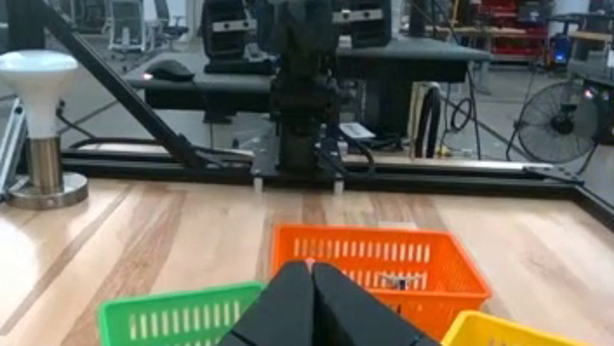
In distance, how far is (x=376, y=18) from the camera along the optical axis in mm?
572

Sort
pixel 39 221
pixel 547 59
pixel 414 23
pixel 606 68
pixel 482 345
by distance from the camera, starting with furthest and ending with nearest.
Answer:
pixel 547 59, pixel 606 68, pixel 414 23, pixel 39 221, pixel 482 345

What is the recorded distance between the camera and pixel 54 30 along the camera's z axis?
69.3 cm

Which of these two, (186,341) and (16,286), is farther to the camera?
(16,286)

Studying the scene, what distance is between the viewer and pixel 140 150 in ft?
2.71

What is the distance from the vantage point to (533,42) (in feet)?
13.86

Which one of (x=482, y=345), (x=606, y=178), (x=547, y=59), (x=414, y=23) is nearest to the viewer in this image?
(x=482, y=345)

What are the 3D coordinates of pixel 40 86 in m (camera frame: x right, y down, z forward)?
(-0.298, -0.097, 0.609)

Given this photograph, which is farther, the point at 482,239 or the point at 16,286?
the point at 482,239

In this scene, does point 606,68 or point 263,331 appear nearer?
point 263,331

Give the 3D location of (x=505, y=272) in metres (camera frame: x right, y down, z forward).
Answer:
(0.189, 0.096, 0.556)

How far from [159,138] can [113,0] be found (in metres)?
3.65

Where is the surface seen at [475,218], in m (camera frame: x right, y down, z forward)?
(0.199, 0.055, 0.691)

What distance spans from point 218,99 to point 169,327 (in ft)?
2.65

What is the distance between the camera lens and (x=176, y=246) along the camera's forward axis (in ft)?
1.86

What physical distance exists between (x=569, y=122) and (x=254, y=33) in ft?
10.83

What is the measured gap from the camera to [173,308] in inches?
14.30

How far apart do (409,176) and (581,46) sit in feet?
12.65

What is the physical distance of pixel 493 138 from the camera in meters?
3.45

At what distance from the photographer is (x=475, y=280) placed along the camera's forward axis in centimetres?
41.9

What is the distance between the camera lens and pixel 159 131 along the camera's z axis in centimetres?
74.9

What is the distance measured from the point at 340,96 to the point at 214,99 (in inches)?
17.84

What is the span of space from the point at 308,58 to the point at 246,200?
191 millimetres
